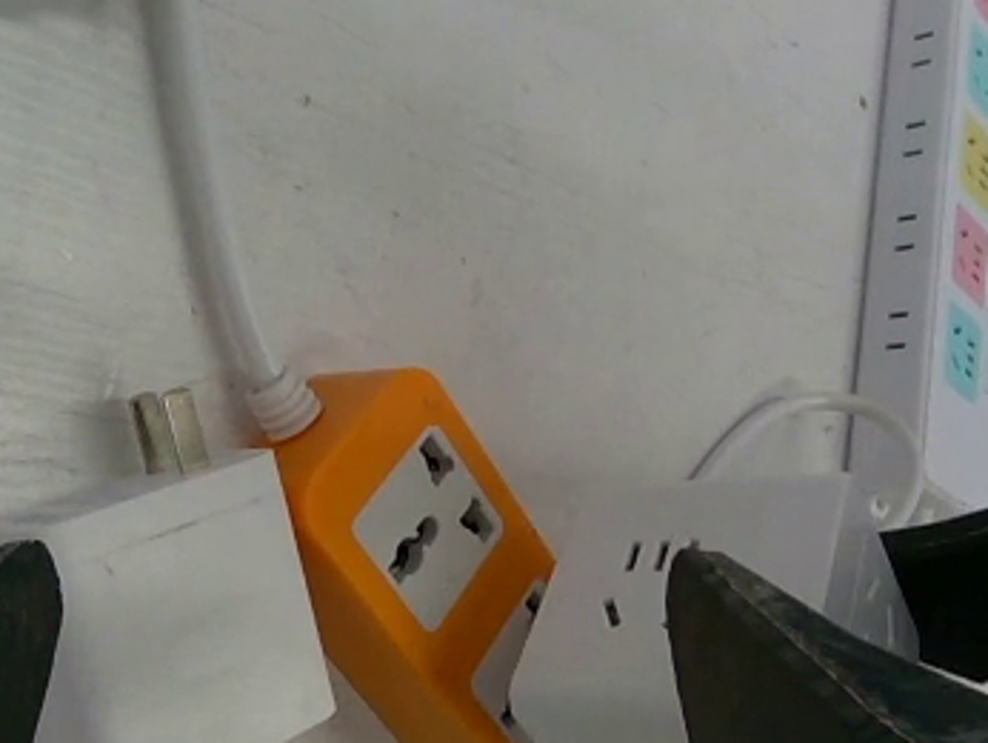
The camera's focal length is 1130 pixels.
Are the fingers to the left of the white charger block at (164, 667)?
No.
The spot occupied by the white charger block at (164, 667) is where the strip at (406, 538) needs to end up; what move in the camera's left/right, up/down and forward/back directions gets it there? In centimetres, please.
4.4 cm left; 2.0 cm down; 4.3 cm back.
